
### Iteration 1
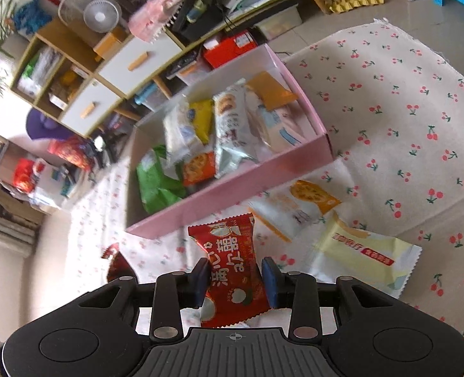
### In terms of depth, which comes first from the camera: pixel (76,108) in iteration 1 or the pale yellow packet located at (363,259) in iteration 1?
pale yellow packet located at (363,259) in iteration 1

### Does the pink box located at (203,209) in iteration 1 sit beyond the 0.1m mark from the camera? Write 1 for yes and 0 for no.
1


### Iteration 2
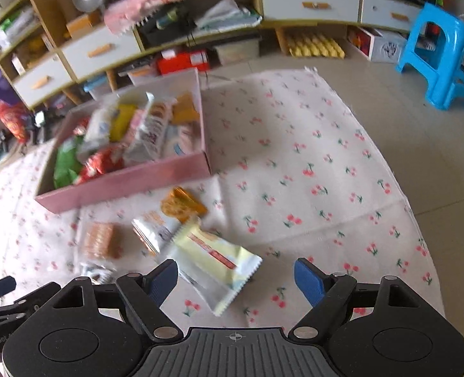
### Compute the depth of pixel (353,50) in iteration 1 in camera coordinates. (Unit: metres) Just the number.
0.256

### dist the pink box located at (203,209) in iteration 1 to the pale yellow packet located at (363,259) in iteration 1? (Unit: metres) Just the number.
0.167

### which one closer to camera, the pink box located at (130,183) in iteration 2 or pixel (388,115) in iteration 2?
pink box located at (130,183) in iteration 2

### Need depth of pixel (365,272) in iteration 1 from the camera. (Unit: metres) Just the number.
0.151

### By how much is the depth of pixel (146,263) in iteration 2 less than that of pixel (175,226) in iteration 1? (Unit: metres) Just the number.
0.051

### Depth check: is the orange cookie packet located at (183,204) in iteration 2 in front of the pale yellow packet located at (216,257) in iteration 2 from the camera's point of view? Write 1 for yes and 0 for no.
0

